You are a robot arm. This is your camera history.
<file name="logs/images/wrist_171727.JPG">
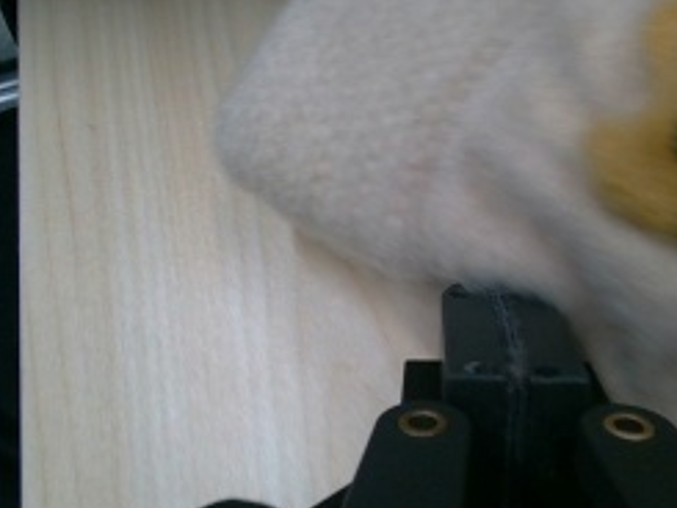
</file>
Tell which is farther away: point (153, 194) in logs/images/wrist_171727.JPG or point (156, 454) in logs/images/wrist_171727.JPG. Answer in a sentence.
That's point (153, 194) in logs/images/wrist_171727.JPG.

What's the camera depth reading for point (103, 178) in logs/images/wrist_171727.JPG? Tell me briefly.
16.4 cm, roughly.

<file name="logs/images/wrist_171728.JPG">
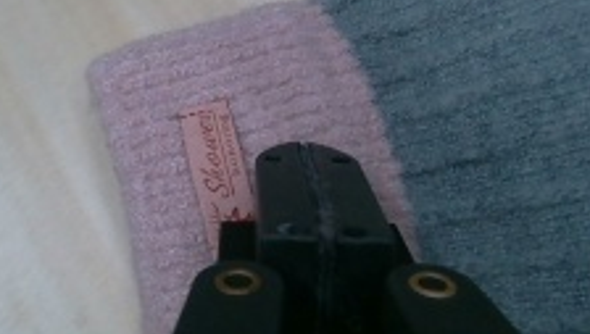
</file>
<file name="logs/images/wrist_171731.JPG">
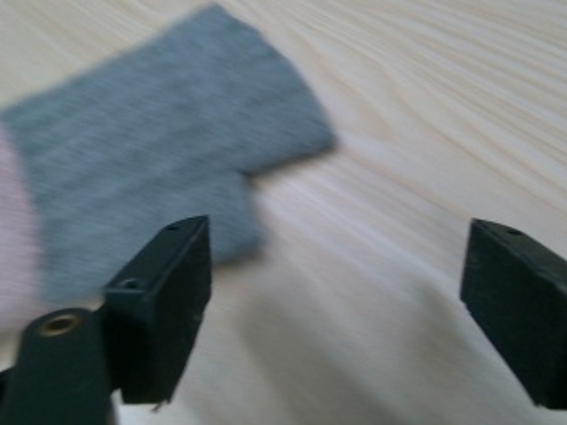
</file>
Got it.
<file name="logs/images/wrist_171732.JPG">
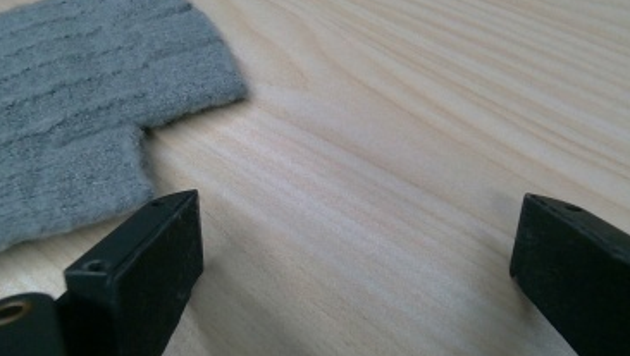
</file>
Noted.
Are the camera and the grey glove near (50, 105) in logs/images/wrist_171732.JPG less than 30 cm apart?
Yes

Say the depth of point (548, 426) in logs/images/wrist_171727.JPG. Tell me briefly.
Approximately 6.9 cm.

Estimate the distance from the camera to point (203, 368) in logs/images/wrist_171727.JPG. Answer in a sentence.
Point (203, 368) in logs/images/wrist_171727.JPG sits about 13.3 cm away.

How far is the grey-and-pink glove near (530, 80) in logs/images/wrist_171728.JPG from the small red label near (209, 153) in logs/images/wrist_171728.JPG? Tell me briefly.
About 6.4 cm apart.

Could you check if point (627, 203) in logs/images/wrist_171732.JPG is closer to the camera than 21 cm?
Yes

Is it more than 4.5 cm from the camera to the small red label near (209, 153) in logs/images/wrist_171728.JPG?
Yes

